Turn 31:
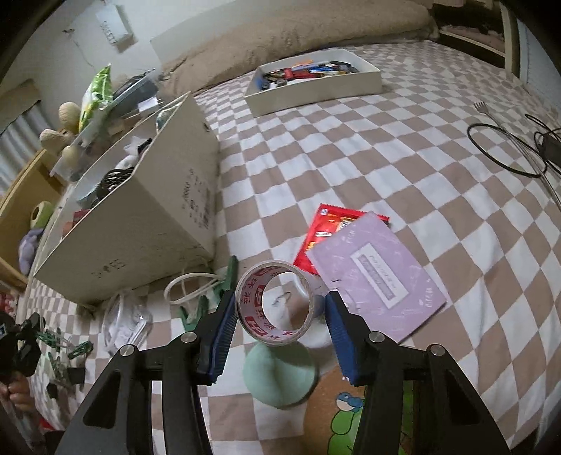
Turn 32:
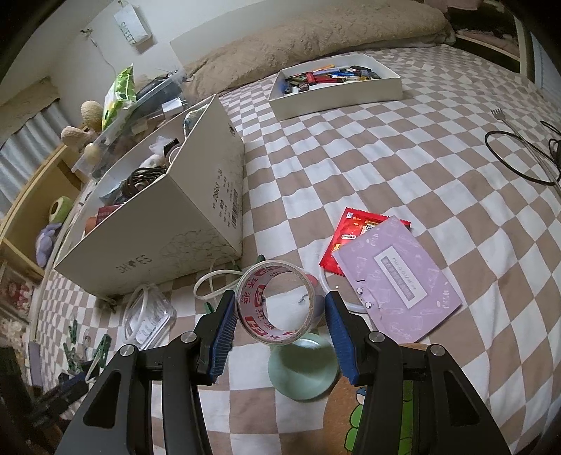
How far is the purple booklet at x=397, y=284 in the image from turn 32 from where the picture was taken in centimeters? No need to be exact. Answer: 14
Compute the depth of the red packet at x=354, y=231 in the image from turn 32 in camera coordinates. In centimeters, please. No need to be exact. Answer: 18
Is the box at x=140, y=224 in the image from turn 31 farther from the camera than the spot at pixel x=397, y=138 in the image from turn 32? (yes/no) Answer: no
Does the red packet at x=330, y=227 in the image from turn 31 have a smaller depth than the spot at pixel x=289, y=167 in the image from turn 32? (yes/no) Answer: yes
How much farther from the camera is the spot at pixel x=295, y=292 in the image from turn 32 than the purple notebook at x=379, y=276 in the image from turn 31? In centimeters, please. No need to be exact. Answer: 4
